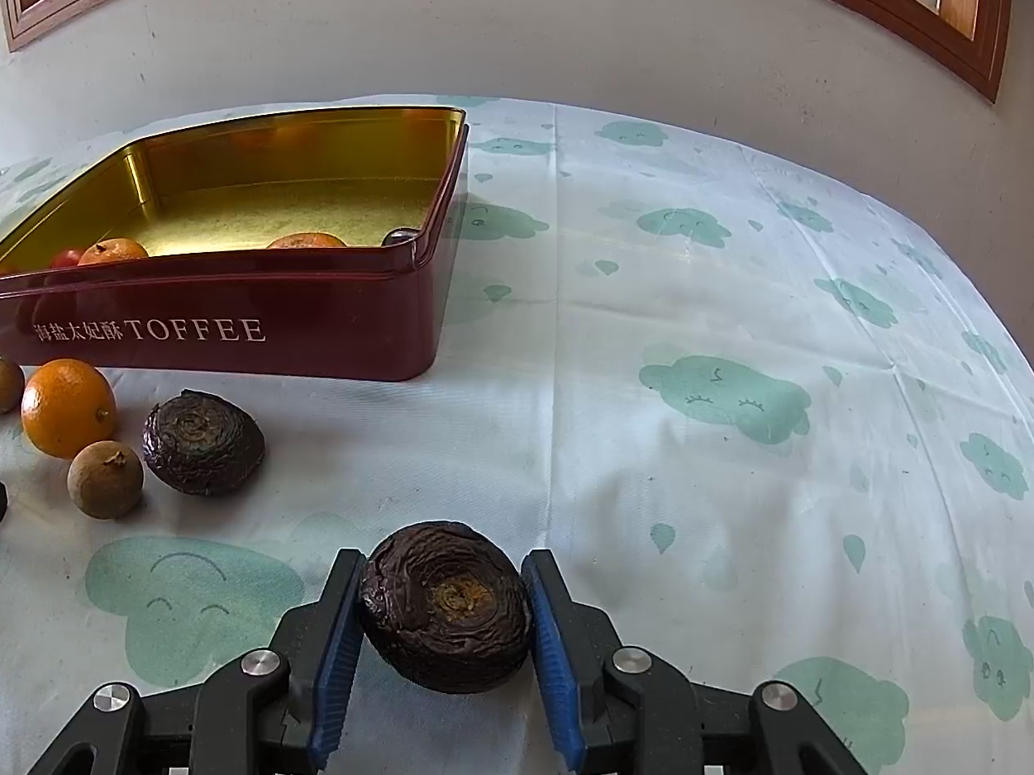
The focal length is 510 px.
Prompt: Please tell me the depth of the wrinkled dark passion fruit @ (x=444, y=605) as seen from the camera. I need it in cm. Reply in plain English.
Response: The wrinkled dark passion fruit @ (x=444, y=605) sits 9.9 cm from the camera.

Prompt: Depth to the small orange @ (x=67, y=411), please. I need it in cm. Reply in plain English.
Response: In camera coordinates, the small orange @ (x=67, y=411) has a depth of 13.5 cm.

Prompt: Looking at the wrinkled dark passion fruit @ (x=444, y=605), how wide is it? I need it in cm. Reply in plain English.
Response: The wrinkled dark passion fruit @ (x=444, y=605) is roughly 3.4 cm across.

